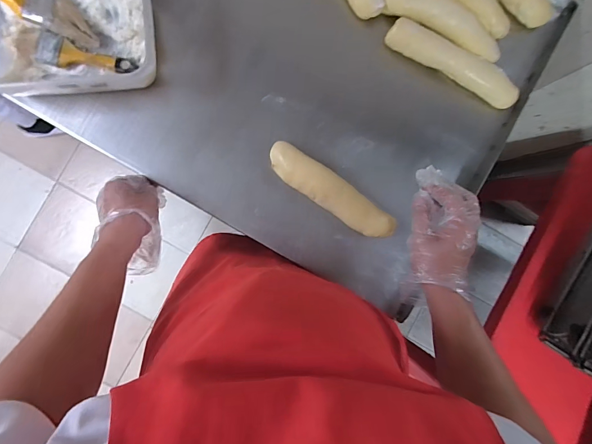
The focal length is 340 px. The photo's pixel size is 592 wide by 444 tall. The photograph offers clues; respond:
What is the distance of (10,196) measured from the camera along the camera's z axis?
1322 millimetres

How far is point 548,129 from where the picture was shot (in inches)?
35.91

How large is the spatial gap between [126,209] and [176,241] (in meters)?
0.955

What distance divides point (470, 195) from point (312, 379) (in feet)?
1.156

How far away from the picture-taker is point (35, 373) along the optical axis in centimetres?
33.1

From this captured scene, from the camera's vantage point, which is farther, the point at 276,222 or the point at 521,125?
the point at 521,125

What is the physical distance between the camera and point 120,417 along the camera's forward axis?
7.71 inches

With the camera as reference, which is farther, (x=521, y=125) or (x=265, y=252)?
(x=521, y=125)

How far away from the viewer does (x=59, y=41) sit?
509mm

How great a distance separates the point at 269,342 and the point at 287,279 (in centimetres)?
14.6

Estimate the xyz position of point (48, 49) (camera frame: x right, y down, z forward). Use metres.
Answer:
(-0.380, -0.265, 0.504)

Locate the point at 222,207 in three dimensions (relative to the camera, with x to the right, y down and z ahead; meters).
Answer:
(-0.120, -0.024, 0.544)

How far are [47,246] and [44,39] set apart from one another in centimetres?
116.1

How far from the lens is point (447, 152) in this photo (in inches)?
23.08

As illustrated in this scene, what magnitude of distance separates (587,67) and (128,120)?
35.09 inches

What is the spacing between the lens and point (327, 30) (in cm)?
55.2

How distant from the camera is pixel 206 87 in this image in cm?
53.8

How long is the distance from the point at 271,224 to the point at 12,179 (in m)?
1.329

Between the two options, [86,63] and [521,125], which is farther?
[521,125]

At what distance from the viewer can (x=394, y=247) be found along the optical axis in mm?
567

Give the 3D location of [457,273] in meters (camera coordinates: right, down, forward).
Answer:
(0.197, 0.062, 0.417)
